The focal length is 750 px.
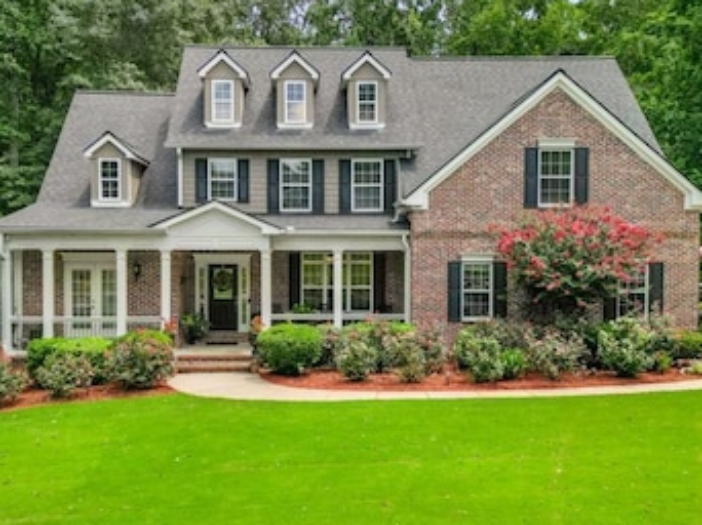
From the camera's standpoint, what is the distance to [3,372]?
1584 cm

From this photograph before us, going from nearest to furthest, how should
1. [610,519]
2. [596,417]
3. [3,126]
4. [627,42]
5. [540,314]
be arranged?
[610,519]
[596,417]
[540,314]
[3,126]
[627,42]

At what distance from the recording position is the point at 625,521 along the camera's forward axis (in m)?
8.22

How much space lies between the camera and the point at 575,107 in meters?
19.9

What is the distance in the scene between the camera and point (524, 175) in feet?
65.1

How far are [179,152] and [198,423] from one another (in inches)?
433

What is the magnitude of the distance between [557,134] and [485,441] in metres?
10.9

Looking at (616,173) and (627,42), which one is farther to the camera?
(627,42)

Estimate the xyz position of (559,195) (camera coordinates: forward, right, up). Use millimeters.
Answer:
(19954, 5488, 1757)

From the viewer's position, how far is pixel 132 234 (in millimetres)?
20032

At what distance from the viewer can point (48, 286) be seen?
65.0ft

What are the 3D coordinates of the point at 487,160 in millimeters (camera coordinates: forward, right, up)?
(19813, 3572, 2668)

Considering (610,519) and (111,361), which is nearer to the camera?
(610,519)

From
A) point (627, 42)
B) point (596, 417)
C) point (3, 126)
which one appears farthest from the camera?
point (627, 42)

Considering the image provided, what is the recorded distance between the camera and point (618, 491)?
9204 mm

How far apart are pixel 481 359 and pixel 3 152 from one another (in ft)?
74.4

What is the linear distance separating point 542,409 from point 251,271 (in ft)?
36.7

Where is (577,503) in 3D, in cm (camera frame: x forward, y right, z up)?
(878, 265, -283)

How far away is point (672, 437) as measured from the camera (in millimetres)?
11600

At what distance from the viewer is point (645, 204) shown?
65.4 feet

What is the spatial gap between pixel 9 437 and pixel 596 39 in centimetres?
3785

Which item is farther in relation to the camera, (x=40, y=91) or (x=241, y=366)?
(x=40, y=91)

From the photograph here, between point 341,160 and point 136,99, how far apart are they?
308 inches
